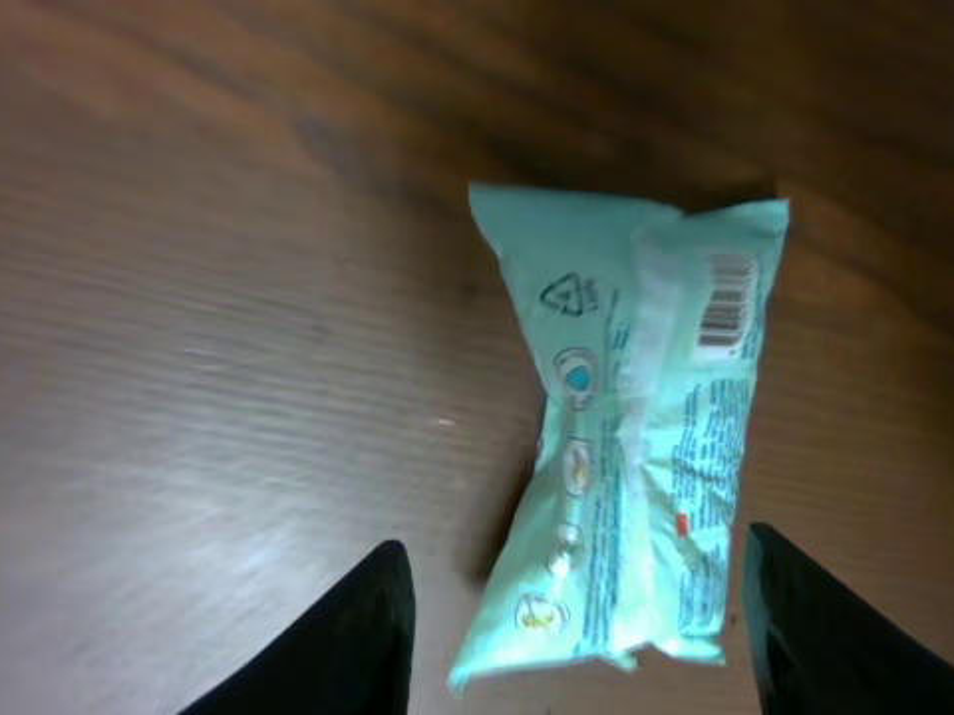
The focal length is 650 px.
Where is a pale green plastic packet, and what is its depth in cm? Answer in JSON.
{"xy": [638, 279], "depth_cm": 14.2}
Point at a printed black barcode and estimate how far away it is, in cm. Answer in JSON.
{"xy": [728, 314], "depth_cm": 14.7}
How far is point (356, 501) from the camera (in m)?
0.171
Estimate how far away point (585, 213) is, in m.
0.148
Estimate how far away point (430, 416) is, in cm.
17.1
